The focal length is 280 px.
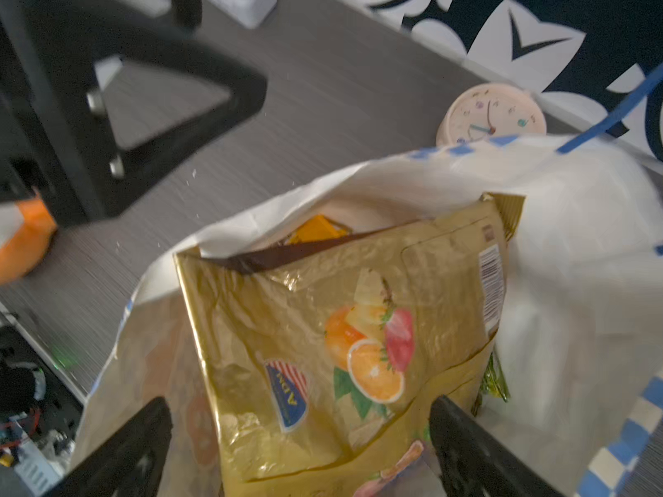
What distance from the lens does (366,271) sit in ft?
0.584

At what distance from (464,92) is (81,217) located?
45.5cm

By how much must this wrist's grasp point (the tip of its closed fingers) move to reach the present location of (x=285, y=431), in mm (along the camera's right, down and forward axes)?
(-9, 27, 31)

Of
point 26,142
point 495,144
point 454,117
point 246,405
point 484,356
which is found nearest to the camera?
point 26,142

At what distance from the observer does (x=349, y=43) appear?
46.4cm

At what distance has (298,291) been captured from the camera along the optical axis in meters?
0.164

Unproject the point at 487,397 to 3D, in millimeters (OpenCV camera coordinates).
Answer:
(131, 119, 252)

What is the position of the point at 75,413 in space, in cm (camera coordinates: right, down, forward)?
(-35.9, 21.6, 34.7)

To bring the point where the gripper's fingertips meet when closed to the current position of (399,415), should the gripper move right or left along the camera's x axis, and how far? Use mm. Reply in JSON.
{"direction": "right", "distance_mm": 52}

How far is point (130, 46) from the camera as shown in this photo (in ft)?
0.247

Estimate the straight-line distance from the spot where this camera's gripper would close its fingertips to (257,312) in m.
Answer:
0.060

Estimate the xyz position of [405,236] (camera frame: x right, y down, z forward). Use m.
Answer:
(0.046, -0.007, 0.188)

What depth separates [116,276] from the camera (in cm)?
39.0

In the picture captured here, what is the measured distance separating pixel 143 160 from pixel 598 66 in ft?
1.788

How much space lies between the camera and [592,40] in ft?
1.271

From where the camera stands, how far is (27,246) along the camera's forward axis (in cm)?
34.8

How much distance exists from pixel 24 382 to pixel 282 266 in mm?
448

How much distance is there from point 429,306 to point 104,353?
0.446m

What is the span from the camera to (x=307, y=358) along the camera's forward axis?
0.501 feet

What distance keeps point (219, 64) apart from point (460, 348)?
8.34 inches

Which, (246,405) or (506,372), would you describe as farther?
(506,372)

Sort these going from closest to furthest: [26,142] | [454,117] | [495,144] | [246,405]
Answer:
[26,142], [246,405], [495,144], [454,117]

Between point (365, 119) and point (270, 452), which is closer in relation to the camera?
point (270, 452)

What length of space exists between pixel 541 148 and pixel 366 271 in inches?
4.40

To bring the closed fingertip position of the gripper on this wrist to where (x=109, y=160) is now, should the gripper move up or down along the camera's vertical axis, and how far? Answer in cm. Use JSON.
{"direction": "up", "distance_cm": 7.9}

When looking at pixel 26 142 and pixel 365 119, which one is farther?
pixel 365 119

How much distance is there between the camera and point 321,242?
0.176 m
